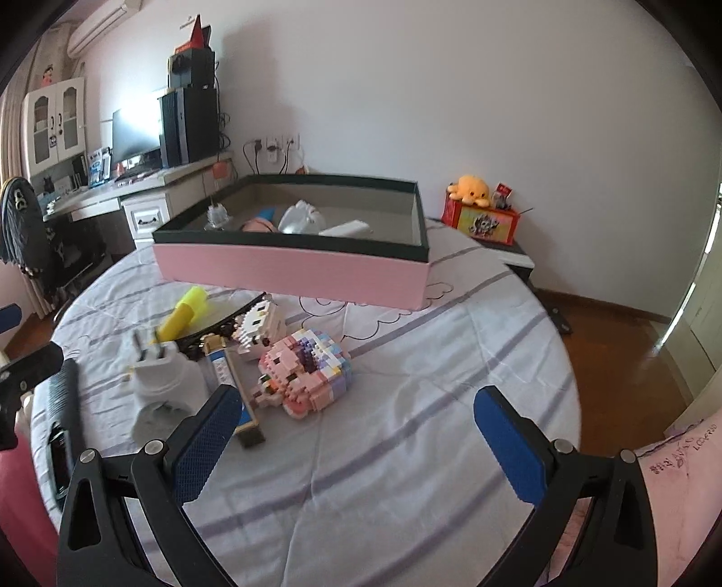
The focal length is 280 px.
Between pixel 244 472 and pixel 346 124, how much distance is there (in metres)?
1.326

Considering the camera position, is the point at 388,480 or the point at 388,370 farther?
the point at 388,370

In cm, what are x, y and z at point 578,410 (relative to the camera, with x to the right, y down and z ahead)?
(16.5, 7.5, 14.7)

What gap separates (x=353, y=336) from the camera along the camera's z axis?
0.670ft

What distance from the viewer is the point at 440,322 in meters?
0.218

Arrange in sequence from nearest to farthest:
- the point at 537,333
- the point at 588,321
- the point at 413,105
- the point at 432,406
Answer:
the point at 432,406
the point at 537,333
the point at 413,105
the point at 588,321

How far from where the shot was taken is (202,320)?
20.9cm

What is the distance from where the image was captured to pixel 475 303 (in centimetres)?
24.1

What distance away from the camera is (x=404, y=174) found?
1.187 m

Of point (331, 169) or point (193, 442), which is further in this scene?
point (331, 169)

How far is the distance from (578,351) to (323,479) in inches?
63.25

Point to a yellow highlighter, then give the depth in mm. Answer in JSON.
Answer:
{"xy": [182, 312], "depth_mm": 192}

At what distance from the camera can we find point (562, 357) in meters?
0.188

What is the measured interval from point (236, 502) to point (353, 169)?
1334mm

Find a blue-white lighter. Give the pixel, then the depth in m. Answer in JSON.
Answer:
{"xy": [225, 375], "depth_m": 0.150}

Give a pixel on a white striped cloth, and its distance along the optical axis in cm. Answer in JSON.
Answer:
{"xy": [428, 361], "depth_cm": 18.5}

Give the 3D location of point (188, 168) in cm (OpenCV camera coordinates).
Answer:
(-68.2, -57.6, 88.2)

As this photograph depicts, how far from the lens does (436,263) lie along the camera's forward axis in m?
0.295

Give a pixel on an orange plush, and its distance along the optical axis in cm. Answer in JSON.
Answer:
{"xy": [471, 190], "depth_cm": 101.8}

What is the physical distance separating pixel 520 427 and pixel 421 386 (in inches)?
3.83

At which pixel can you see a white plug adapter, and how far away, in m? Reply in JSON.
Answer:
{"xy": [160, 384], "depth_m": 0.111}

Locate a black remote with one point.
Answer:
[63, 420]

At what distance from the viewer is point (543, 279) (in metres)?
1.419
